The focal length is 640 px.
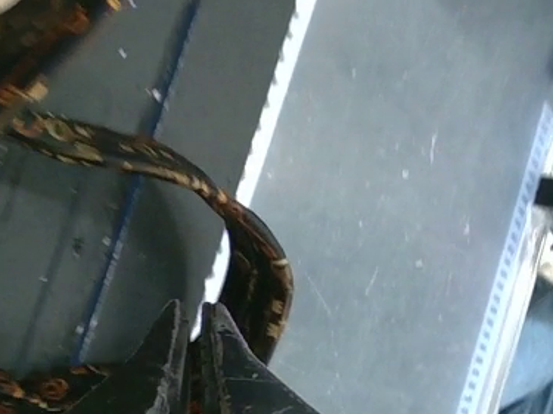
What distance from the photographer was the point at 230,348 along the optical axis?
0.365ft

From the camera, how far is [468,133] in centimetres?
46.4

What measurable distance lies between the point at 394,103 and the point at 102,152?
23.0 cm

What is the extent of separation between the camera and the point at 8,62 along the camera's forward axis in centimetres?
15.0

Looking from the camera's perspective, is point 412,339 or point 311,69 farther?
point 412,339

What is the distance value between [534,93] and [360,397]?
0.318 metres

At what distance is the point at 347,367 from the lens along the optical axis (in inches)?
14.81

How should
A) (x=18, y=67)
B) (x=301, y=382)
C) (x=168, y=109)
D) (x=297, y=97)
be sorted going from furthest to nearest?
(x=301, y=382)
(x=297, y=97)
(x=168, y=109)
(x=18, y=67)

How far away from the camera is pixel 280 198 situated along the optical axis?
0.297 metres

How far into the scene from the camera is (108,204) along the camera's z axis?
0.217 metres

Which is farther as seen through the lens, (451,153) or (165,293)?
(451,153)

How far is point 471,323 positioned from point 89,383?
1.302 ft

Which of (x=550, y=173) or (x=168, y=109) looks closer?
(x=168, y=109)

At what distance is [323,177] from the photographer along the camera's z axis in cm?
32.5

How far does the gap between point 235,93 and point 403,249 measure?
0.193 m

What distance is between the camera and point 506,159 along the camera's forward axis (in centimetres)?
53.8

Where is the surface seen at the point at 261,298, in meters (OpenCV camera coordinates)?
(-0.006, 0.033, 0.229)

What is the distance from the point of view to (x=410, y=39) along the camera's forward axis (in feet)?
1.230

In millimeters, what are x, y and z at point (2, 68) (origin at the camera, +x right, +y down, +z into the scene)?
(-67, -34, 149)

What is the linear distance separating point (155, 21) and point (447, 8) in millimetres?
240

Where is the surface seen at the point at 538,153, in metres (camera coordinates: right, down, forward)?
(0.233, -0.047, 0.608)

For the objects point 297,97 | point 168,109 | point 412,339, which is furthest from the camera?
point 412,339

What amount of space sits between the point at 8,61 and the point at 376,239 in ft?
0.873
